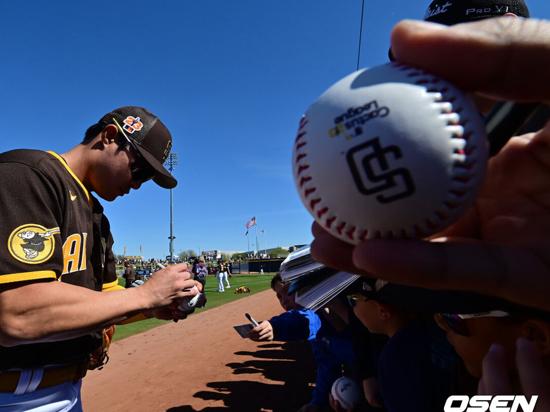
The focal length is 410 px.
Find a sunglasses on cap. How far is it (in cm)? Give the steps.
Pixel: (461, 318)
Edge pixels: (446, 323), (508, 313)
Size in pixels = sqrt((508 - 446)**2 + (323 - 313)**2) = 63 px
Physical size ~ 10.9 cm
Depth = focal length * physical size / size in pixels = 410 * 10.9 / 63 = 70.9 cm
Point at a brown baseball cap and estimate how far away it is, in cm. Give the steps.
Pixel: (145, 139)
Edge pixels: (121, 107), (176, 183)
Size in pixels = sqrt((176 - 121)**2 + (183 - 107)**2) = 94 px
Physical size ~ 25.7 cm
Depth = focal length * physical size / size in pixels = 410 * 25.7 / 94 = 112.1 cm
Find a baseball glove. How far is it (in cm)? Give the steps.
Pixel: (102, 350)
Edge pixels: (94, 369), (112, 325)
Size in pixels = sqrt((112 - 94)**2 + (369 - 325)**2) = 48 px
Physical size ~ 12.6 cm
Depth = focal length * physical size / size in pixels = 410 * 12.6 / 48 = 107.6 cm
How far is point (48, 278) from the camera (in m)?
0.71
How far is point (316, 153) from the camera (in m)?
0.54
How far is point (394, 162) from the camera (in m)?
0.48
